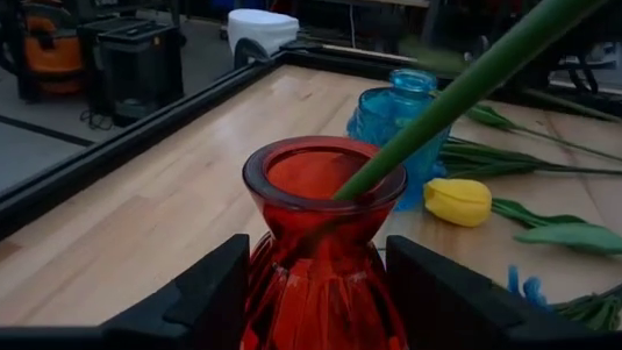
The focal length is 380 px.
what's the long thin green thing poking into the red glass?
It's a flower stem.
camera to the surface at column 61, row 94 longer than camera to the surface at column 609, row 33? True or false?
true
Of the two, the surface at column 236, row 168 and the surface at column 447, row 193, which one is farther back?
The surface at column 236, row 168 is the farther one.
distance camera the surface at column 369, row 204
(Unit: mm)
It's roughly 81 millimetres from the lens.
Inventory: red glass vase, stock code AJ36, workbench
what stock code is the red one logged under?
It's logged under stock code AJ36.
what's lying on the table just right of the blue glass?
a yellow tulip
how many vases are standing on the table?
There are two vases.
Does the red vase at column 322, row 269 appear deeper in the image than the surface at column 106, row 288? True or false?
false
